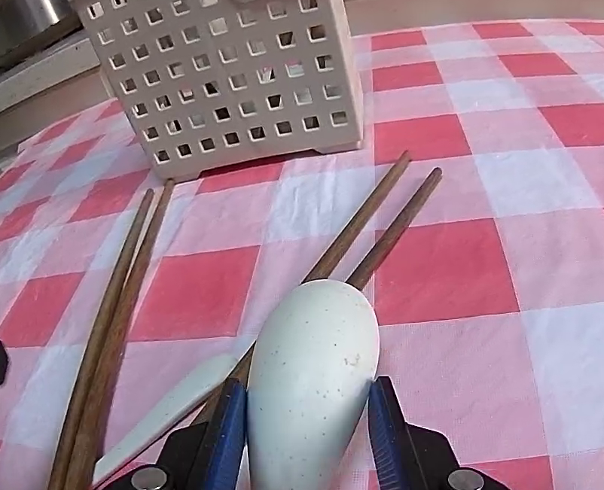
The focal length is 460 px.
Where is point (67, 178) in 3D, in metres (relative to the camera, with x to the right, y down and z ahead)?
(-0.215, -0.064, 0.387)

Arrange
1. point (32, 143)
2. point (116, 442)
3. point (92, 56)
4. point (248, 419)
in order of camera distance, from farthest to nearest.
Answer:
point (32, 143)
point (92, 56)
point (116, 442)
point (248, 419)

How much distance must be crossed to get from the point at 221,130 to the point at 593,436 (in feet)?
0.815

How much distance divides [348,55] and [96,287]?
0.193 meters

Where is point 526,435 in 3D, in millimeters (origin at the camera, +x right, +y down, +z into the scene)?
(68, 57, 121)

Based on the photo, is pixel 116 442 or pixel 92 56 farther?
pixel 92 56

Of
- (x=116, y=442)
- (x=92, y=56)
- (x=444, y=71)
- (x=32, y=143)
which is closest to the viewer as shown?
(x=116, y=442)

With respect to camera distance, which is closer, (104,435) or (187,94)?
(104,435)

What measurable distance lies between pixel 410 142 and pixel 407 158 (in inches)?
0.90

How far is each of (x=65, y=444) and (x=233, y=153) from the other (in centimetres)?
19.5

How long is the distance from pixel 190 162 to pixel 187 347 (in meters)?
0.145

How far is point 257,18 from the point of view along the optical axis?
0.226 metres

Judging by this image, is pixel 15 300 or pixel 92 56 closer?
pixel 15 300

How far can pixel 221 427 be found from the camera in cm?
9.6

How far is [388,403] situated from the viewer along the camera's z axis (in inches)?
4.12

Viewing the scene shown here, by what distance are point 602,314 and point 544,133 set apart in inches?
5.47

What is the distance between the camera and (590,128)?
23.8 cm

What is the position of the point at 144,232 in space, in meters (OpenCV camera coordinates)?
(-0.094, -0.009, 0.268)

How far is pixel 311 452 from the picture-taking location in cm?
10.3

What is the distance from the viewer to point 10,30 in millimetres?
682

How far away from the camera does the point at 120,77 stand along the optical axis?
0.255m

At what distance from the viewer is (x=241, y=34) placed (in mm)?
232

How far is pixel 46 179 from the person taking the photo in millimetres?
410
